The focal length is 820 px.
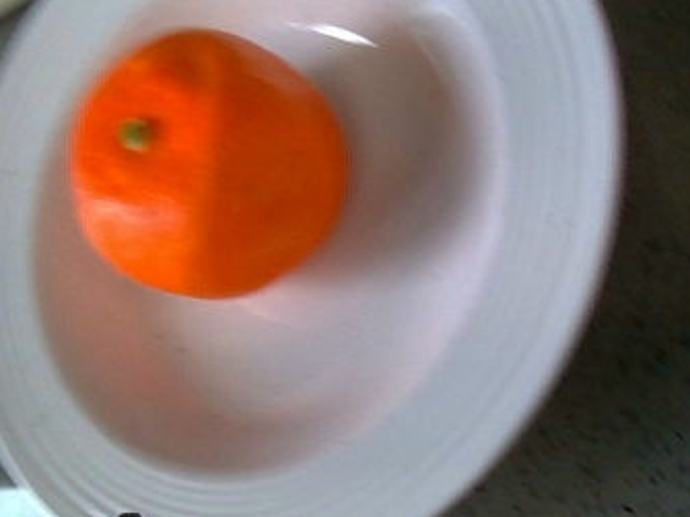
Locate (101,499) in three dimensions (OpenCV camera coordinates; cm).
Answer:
(-7.0, 6.9, 23.6)

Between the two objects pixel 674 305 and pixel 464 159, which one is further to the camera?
pixel 464 159

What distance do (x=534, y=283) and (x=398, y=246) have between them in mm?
58

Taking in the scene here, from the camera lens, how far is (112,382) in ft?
0.851

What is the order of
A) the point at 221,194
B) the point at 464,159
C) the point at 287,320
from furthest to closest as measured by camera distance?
the point at 287,320, the point at 464,159, the point at 221,194

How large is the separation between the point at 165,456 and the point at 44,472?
1.60 inches

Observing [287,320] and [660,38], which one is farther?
[287,320]

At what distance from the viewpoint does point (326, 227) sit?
0.233 meters

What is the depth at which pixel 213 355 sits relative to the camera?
0.856 ft

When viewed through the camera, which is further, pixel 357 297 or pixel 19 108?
pixel 19 108

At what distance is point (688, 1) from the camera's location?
0.710ft

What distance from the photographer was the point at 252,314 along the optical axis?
258 mm

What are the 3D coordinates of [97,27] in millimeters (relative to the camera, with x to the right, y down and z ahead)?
(-78, -73, 281)

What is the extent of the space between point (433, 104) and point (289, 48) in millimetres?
56

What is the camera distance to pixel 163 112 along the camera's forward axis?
216 mm

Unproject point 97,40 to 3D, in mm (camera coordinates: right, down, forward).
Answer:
(-78, -69, 280)

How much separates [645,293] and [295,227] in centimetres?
9.3

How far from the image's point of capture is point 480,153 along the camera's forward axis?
226 mm

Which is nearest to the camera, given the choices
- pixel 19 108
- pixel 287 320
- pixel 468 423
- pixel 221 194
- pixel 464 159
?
pixel 468 423

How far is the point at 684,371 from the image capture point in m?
0.194

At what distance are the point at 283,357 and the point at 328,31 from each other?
0.100m

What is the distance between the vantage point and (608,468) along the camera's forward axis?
197mm

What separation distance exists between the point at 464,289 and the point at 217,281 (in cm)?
6.5
